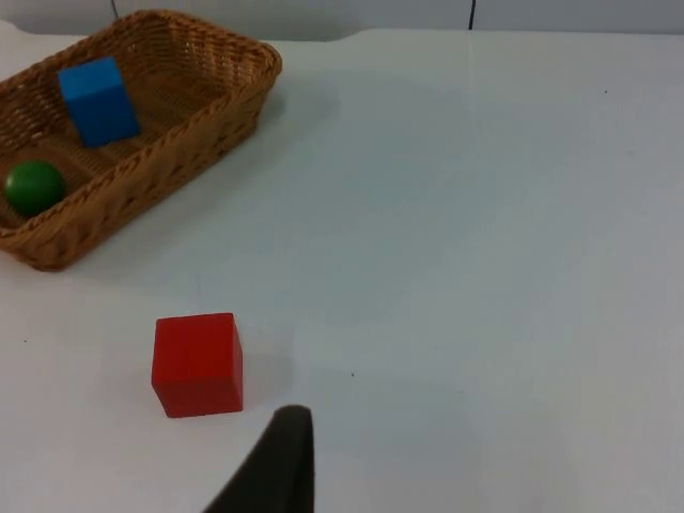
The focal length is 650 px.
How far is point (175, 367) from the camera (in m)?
0.394
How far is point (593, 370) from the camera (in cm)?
44.4
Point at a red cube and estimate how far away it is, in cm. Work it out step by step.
Pixel: (198, 352)
Opposite edges: (192, 316), (200, 414)
Size in pixels = √((200 − 192)² + (414 − 316)²) = 98 px
Actual size ≈ 6.4 cm
Depth = focal length × actual size / size in pixels = 650 × 6.4 / 98 = 42.4 cm
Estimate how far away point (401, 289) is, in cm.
49.2
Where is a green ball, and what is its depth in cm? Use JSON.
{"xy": [34, 184], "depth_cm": 50.3}
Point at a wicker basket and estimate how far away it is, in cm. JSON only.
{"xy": [198, 79], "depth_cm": 64.8}
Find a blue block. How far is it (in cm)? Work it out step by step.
Pixel: (93, 91)
Opposite edges: (70, 112), (127, 93)
Size in pixels = √((127 − 70)² + (112 − 93)²) = 60 px
Actual size ≈ 4.9 cm
Depth = focal length × actual size / size in pixels = 650 × 4.9 / 60 = 53.1 cm
